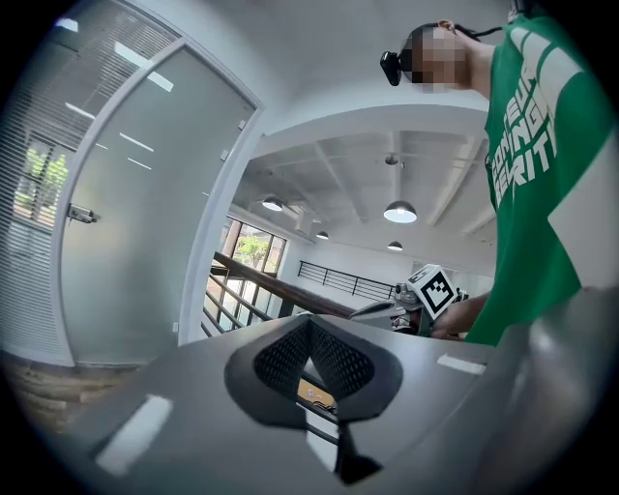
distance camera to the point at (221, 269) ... 14.3 feet
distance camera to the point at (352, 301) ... 19.1 feet
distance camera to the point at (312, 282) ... 22.0 feet
